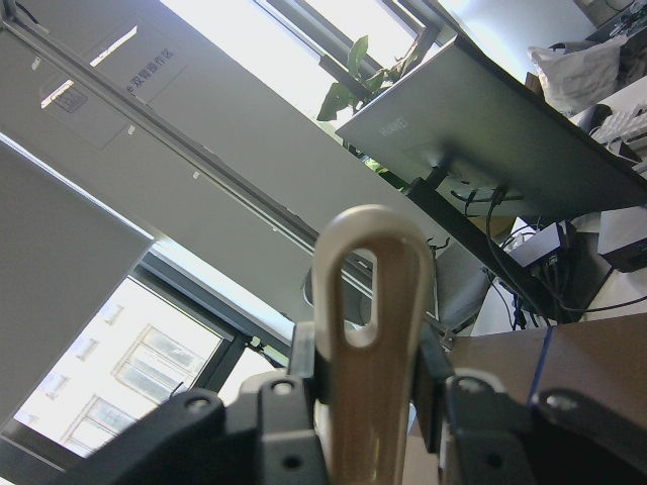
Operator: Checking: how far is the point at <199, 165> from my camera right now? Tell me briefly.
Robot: Its depth is about 888 mm.
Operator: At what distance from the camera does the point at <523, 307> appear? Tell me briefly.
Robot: About 831 mm from the camera.
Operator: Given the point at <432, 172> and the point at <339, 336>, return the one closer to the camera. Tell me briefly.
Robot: The point at <339, 336> is closer.
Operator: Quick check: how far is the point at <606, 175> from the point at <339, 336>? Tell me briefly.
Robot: I get 544 mm.
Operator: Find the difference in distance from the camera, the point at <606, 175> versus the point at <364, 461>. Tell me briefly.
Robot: My estimate is 404 mm.
